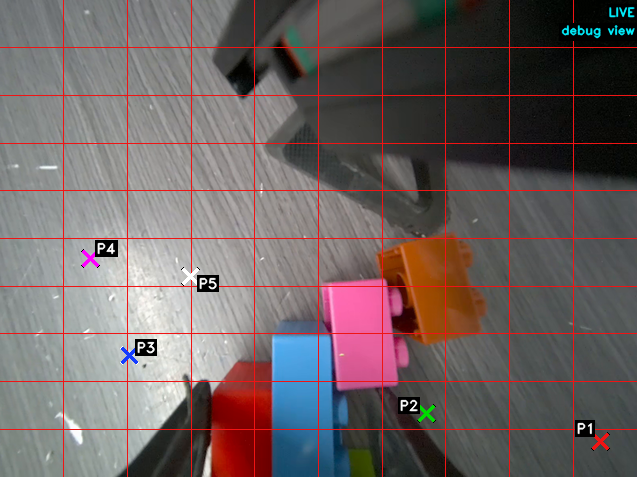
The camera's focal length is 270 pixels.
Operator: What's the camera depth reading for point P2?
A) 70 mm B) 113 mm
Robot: B
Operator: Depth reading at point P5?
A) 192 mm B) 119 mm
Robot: B
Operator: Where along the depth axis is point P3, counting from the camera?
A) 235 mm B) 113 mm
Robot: B
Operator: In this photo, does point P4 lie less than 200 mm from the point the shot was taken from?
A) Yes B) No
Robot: A
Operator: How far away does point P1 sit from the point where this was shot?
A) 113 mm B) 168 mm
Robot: A
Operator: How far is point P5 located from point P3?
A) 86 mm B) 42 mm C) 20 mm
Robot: B
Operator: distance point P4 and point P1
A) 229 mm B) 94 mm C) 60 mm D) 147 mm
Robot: A
